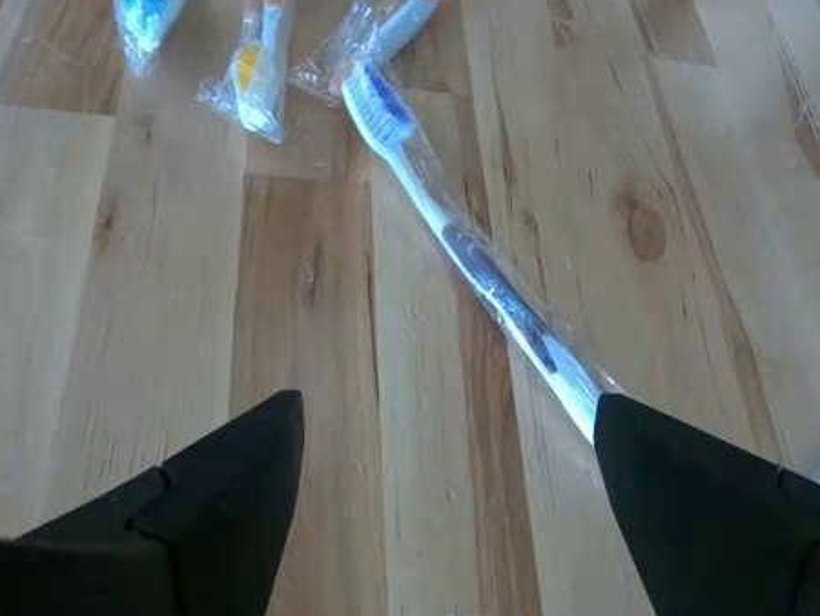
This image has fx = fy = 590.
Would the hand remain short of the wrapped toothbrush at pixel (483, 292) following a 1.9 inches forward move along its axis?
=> Yes
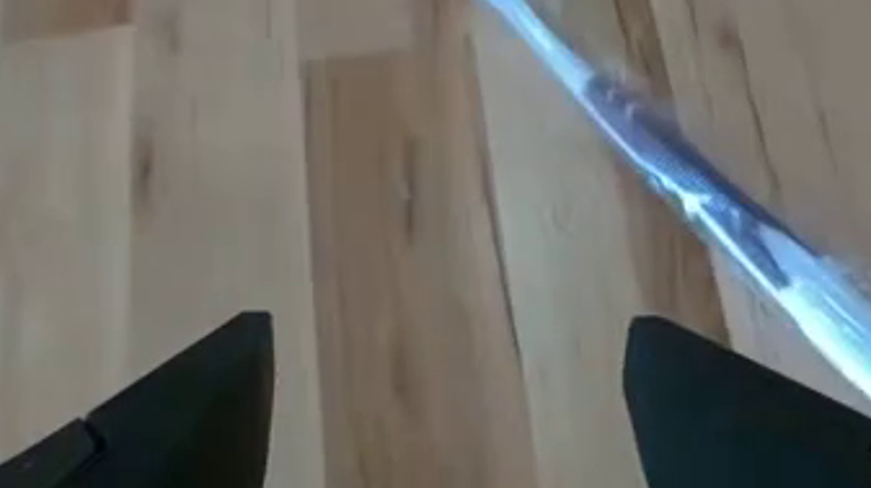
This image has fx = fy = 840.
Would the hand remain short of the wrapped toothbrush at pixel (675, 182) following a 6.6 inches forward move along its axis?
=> No
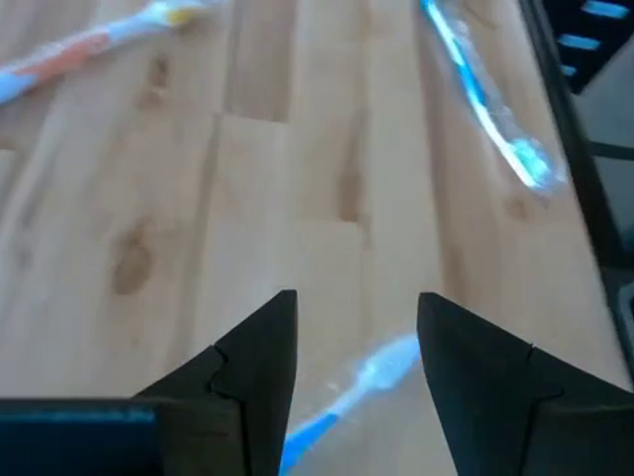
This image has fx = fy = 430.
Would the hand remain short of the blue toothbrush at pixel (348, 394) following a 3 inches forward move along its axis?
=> No
